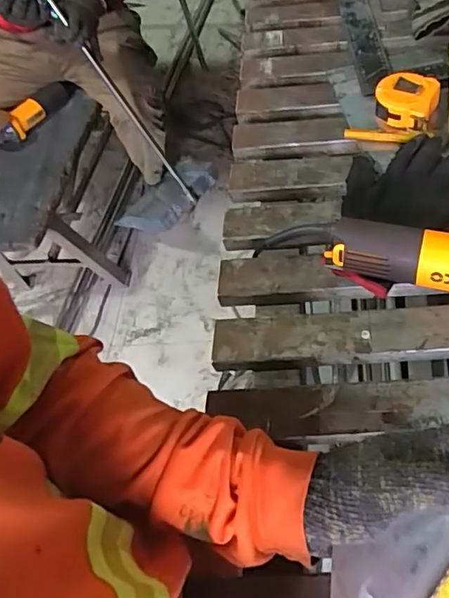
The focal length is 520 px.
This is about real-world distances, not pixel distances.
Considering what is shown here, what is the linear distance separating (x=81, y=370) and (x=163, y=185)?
1.441 m

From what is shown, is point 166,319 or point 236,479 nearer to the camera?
point 236,479

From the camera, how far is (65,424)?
38.1 centimetres

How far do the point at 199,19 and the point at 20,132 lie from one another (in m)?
1.438

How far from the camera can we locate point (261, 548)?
0.370 metres

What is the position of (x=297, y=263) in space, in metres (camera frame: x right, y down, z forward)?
(0.084, -0.042, 0.571)

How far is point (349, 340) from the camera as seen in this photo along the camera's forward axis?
0.509 m

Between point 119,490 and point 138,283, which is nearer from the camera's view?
point 119,490

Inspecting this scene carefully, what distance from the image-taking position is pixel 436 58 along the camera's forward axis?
69.4cm

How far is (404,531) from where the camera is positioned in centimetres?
34.3

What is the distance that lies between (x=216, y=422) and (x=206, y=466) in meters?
0.029

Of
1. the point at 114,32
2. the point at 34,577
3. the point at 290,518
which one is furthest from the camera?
the point at 114,32

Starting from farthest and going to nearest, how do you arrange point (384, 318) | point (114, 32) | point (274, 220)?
1. point (114, 32)
2. point (274, 220)
3. point (384, 318)

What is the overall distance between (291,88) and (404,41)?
7.93 inches

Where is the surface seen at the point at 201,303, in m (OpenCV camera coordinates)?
(-0.059, 0.003, 1.660)

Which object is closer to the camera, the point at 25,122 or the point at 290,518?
the point at 290,518

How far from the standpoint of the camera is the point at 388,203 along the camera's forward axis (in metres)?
0.567

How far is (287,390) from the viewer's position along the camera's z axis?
1.634 ft

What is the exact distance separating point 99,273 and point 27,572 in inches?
56.64

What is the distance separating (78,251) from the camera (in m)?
1.569

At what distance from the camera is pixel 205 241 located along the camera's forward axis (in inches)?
69.97

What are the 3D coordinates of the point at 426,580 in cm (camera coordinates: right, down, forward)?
(13.0, 17.7, 33.0)

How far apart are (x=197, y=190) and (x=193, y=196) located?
2.0cm
